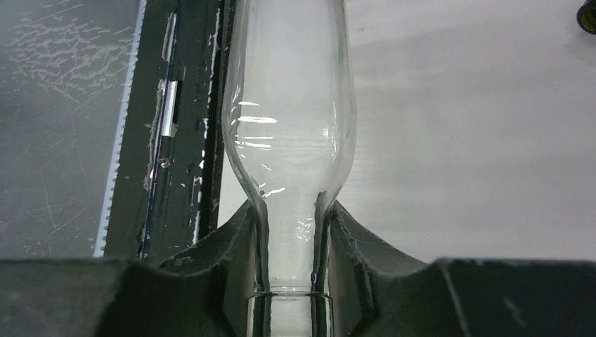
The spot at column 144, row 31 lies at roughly 39.2 cm from the camera.
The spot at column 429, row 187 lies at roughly 24.4 cm from the camera.
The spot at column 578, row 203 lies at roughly 21.2 cm from the camera.
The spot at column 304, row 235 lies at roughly 12.1 cm from the camera.
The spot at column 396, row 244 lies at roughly 24.1 cm from the camera.
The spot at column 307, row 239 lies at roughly 12.0 cm from the camera.
